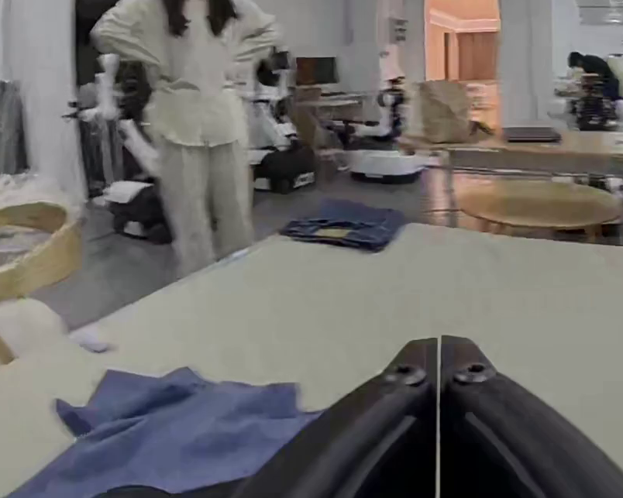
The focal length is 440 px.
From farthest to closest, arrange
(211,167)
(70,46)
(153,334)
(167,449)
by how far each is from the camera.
(70,46), (211,167), (153,334), (167,449)

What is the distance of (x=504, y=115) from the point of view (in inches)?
223.21

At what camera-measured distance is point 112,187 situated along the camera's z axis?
9.377ft

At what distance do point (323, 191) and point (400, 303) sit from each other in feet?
10.281

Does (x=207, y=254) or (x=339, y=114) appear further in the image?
(x=339, y=114)

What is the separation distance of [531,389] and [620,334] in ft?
0.698

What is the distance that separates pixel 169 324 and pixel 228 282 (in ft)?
0.601

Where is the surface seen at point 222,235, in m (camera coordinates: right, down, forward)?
(-0.360, -0.044, 1.800)

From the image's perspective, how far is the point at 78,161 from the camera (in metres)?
3.629

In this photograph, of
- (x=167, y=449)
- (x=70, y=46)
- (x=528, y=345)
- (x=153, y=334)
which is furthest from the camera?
(x=70, y=46)

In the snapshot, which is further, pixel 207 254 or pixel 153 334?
pixel 207 254

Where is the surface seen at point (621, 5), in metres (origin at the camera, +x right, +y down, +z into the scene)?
(5.502, -4.297, 5.674)

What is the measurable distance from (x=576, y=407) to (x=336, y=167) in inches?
170.47

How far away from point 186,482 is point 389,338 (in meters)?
0.377

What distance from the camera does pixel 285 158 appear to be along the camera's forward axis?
3.724 meters

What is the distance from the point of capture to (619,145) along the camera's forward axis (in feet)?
4.250

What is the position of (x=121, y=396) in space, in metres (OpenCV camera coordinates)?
(-0.248, 0.195, 0.535)

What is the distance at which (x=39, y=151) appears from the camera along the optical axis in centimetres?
339.4

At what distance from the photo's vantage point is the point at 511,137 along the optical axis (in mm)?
1527

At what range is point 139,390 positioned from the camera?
53.9cm

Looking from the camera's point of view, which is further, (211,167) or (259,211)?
(259,211)

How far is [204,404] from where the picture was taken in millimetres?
516

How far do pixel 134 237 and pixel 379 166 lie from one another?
2.162m
